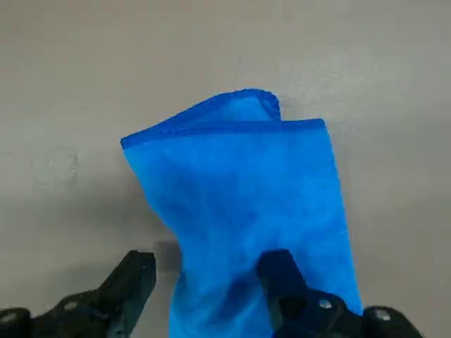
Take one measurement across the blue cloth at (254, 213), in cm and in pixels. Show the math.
Real span ~ 8.6 cm
Edges: (174, 233), (341, 192)
Span in the image = sqrt((341 - 174)**2 + (233 - 192)**2) = 172 px
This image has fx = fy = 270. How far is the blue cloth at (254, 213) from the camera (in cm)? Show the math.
Distance from the camera = focal length * real span / span in the image = 270 * 8.6 / 172 = 13.5 cm
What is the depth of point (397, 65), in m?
0.167
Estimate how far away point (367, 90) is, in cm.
16.8
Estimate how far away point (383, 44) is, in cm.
16.6
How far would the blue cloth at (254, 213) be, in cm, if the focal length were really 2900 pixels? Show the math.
Distance from the camera = focal length * real span / span in the image = 2900 * 8.6 / 172 = 145.0 cm
